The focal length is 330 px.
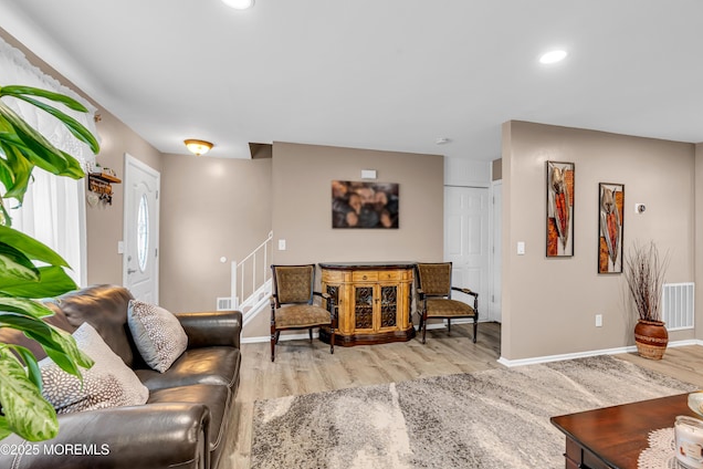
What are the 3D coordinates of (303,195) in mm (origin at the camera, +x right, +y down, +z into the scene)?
(-591, -482, 4073)

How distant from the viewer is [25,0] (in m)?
1.61

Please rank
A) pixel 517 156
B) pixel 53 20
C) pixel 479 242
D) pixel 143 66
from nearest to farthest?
pixel 53 20 → pixel 143 66 → pixel 517 156 → pixel 479 242

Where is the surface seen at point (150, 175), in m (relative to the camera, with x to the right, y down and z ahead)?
(-2.50, -0.74, 4.13)

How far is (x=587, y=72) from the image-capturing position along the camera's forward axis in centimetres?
228

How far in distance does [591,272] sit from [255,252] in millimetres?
4183

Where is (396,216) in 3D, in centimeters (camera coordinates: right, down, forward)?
(59, -24, 437)

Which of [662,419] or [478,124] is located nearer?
[662,419]

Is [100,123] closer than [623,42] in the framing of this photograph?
No

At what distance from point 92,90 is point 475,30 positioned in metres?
2.80

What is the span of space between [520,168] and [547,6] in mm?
1802

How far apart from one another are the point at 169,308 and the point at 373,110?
152 inches

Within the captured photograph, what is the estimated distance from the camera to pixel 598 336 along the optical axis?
3.54 meters

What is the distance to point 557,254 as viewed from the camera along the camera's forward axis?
131 inches

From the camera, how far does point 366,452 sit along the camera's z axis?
1.90 m

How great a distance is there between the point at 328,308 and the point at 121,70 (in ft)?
9.16

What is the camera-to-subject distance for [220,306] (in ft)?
15.8

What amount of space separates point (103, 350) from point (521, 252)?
3290 millimetres

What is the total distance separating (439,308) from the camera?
150 inches

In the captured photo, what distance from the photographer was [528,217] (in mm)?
3266

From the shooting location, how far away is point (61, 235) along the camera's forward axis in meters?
2.23

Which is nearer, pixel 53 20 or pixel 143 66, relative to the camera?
pixel 53 20

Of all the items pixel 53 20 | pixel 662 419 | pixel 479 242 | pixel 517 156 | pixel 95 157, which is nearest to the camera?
pixel 662 419
